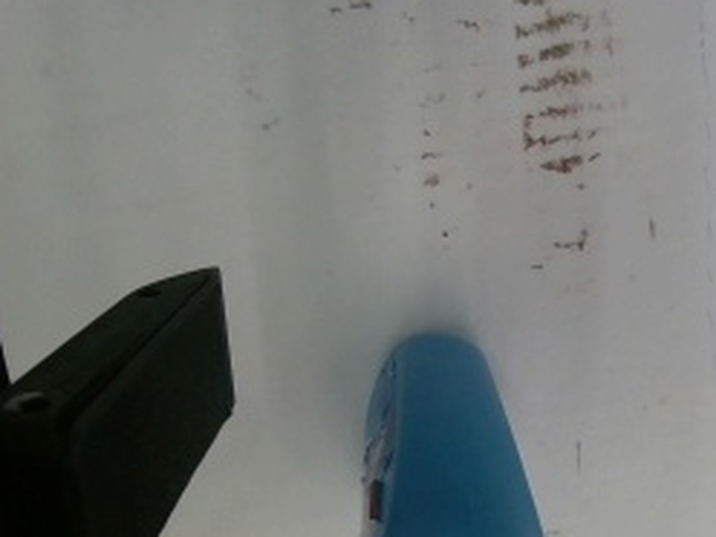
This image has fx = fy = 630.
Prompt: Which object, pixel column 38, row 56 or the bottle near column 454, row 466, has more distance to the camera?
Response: Pixel column 38, row 56.

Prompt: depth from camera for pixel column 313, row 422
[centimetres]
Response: 28.0 cm.

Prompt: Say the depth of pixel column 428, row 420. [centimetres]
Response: 18.9 cm.

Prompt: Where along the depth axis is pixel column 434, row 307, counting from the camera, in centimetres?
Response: 26.5 cm.

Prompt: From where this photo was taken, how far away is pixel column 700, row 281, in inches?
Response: 10.0 in.

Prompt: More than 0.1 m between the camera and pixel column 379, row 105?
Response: Yes.

